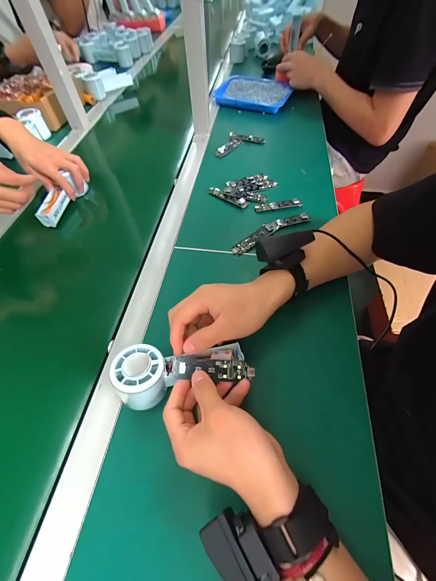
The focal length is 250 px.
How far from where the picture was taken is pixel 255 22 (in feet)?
3.741

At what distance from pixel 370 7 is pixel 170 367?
0.885 meters

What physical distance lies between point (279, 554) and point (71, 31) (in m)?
1.786

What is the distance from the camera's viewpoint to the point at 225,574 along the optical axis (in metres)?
0.185

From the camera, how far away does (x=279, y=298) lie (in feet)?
0.978

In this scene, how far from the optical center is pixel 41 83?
2.229 feet

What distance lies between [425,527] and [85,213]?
757 millimetres

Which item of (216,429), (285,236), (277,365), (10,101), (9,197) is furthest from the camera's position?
(10,101)

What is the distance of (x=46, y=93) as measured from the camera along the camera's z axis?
64.9cm

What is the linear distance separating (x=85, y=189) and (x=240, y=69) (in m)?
0.833

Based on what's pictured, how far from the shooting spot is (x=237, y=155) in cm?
62.3

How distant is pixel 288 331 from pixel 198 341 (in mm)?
153

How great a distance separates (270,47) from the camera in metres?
1.015

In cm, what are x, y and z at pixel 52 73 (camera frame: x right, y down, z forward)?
(-39.2, -51.5, 59.6)

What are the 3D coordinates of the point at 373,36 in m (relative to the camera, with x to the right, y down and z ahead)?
(0.362, -0.593, 0.584)

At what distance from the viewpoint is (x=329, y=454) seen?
285 millimetres

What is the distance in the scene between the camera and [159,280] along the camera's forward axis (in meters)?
0.414

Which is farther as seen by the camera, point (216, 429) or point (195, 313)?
point (195, 313)

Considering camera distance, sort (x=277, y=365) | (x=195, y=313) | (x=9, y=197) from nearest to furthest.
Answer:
(x=195, y=313) → (x=277, y=365) → (x=9, y=197)

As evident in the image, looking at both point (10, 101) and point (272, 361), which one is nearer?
point (272, 361)

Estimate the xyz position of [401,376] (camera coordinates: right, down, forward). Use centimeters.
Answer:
(24.9, 11.6, 34.0)

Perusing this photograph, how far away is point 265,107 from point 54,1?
3.650 feet

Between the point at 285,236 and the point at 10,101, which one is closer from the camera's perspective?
the point at 285,236
